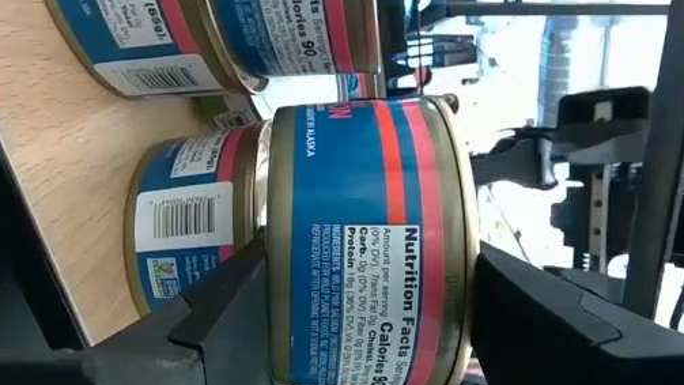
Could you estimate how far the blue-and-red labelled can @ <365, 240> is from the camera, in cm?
9.1 cm.
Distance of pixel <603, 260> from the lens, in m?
0.322 m.
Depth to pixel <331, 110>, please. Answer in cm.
11.0 cm.
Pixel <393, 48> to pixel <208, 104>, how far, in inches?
29.7 in.
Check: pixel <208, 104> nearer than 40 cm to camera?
Yep.
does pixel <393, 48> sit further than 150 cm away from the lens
Nope.
